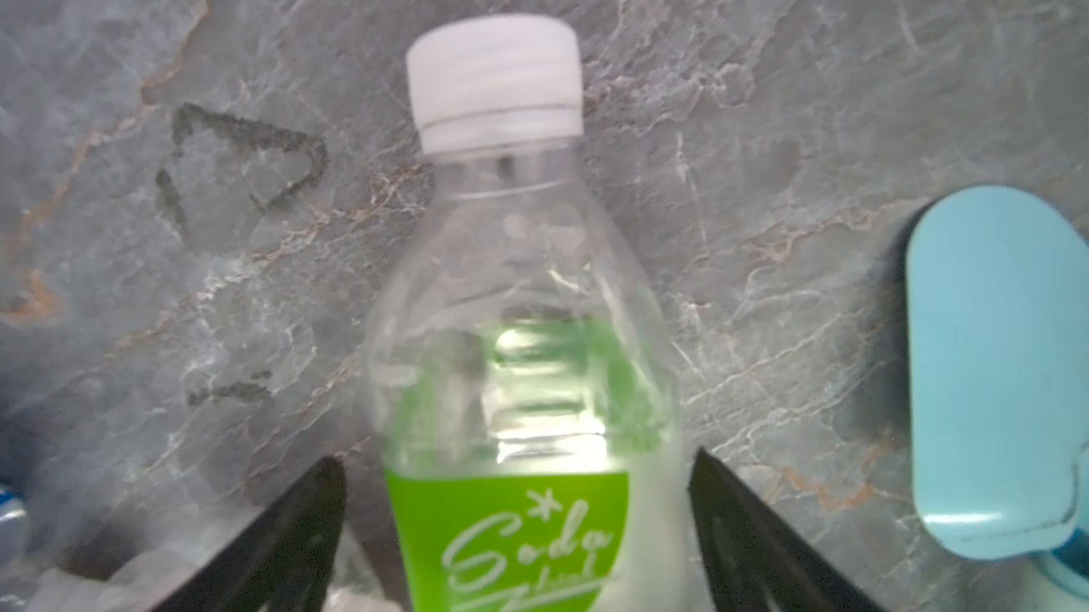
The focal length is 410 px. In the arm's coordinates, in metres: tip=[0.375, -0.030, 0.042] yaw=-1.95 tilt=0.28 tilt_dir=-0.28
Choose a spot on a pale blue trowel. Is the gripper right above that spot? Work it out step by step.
Pale blue trowel: pixel (998, 258)
Where the gripper would land: (515, 404)
Offset right in the image ~ 0.126 m
Offset up in the image ~ 0.045 m
Image right, in the arm's axes = (cos(yaw), sin(yaw)) = (cos(-1.95), sin(-1.95)) = (-0.370, -0.929)
Image up, in the arm's axes = (-sin(yaw), cos(yaw)) = (0.929, -0.370)
Move = offset right * image right + offset up * image up = 0.126 * (-0.370, -0.929) + 0.045 * (0.929, -0.370) = (-0.005, -0.134) m
Goal = tip + move = (0.375, -0.030) + (-0.005, -0.134) = (0.370, -0.164) m
Length of the move = sqrt((-0.005)**2 + (-0.134)**2) = 0.134 m
Lined up (within 0.02 m)? 0.134 >= 0.02, so no
